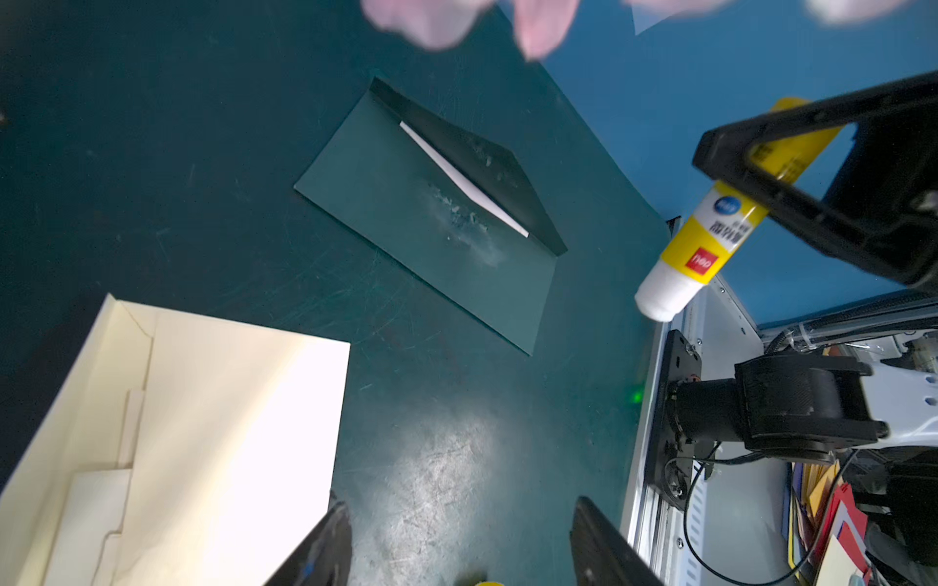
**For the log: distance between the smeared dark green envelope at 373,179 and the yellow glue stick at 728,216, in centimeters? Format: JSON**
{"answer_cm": 21.7}

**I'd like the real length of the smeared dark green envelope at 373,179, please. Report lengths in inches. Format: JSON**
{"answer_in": 8.7}

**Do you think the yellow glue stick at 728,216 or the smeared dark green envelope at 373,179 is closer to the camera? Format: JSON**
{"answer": "yellow glue stick"}

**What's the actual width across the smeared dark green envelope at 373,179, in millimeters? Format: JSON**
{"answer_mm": 116}

